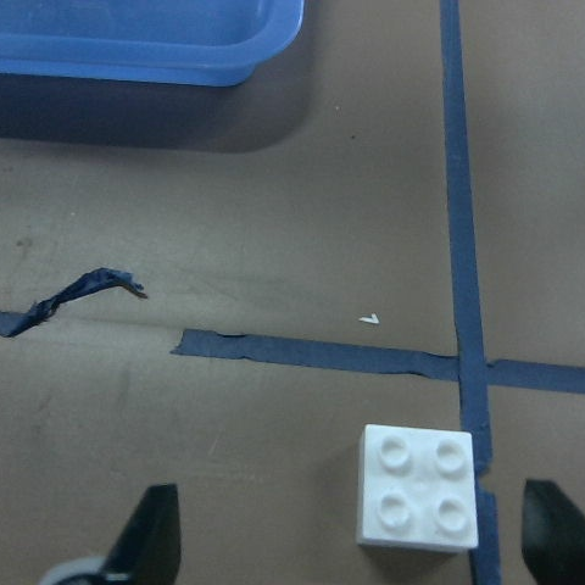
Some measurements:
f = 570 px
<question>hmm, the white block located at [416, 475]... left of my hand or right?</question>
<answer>right</answer>
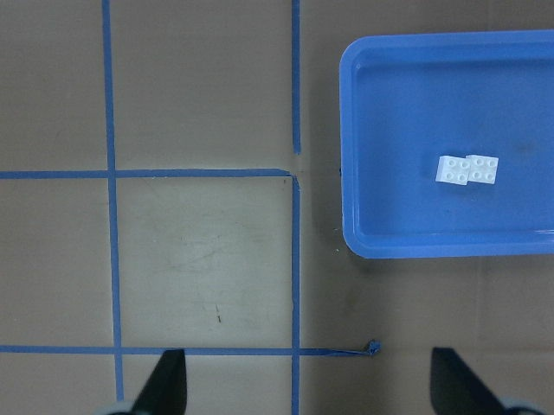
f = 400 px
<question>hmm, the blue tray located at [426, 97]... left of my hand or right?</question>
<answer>right</answer>
